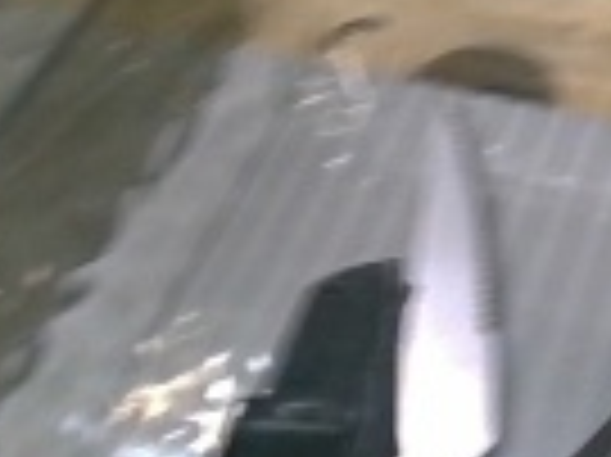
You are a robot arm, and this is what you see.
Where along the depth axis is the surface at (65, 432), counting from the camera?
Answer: Approx. 231 mm.
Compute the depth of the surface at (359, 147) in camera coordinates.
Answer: Approx. 268 mm.
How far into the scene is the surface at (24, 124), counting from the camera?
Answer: Approx. 202 mm.
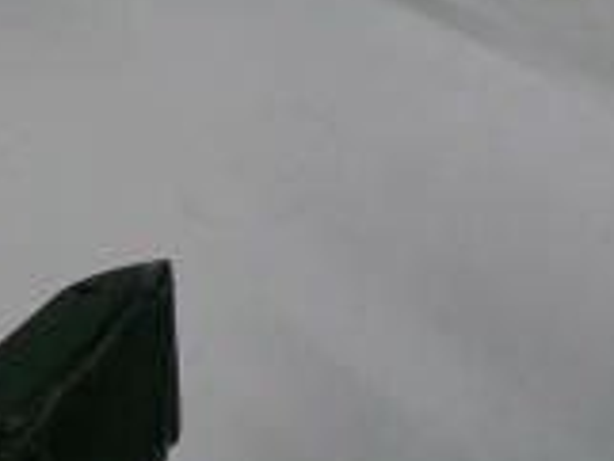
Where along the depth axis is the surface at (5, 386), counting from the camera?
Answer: Approx. 69 mm.
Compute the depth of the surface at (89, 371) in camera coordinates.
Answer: Approx. 73 mm.
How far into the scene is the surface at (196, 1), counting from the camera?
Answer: Approx. 243 mm.
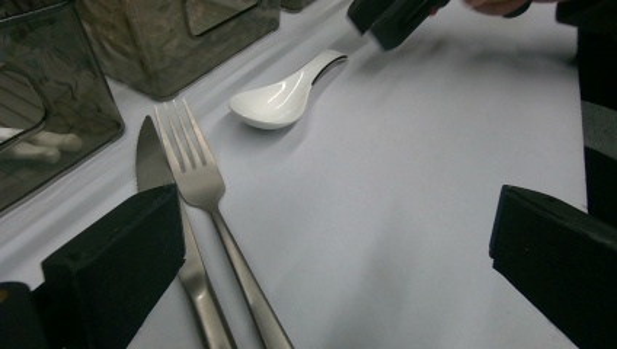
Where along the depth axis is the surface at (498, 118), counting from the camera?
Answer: Approx. 237 mm.
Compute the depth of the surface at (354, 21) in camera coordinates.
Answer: Approx. 239 mm.
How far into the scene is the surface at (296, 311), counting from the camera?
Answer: Approx. 135 mm.
